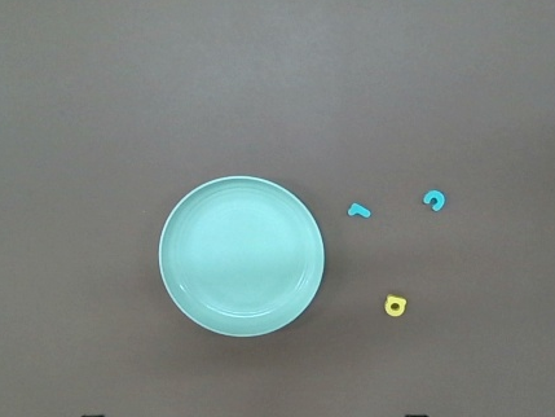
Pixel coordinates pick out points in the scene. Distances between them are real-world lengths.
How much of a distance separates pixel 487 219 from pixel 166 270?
39.9 centimetres

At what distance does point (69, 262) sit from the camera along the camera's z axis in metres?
0.631

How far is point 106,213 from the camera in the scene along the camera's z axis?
0.622 metres

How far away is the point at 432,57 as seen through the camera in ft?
1.935

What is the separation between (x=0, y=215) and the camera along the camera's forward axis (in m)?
0.625

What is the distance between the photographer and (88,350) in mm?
647

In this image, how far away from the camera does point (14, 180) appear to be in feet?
2.029

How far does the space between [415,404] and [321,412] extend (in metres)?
0.127

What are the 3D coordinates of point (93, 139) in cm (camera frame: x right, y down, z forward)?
(-22.0, -8.2, 61.0)

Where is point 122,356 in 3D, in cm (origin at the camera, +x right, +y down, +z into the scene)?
(-20.3, 19.4, 64.8)

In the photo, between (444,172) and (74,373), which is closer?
(444,172)

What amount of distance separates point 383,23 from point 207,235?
1.061 feet

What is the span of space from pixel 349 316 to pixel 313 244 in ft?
0.365

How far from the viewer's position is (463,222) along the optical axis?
0.616 meters

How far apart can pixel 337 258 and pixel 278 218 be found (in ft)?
0.292

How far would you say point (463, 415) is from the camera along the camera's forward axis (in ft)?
2.136

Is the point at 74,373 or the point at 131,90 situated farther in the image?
the point at 74,373

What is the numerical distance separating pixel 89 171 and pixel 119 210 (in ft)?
0.191

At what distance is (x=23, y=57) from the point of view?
0.599 metres

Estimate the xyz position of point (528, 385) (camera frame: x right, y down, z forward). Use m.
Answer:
(0.334, 0.235, 0.644)
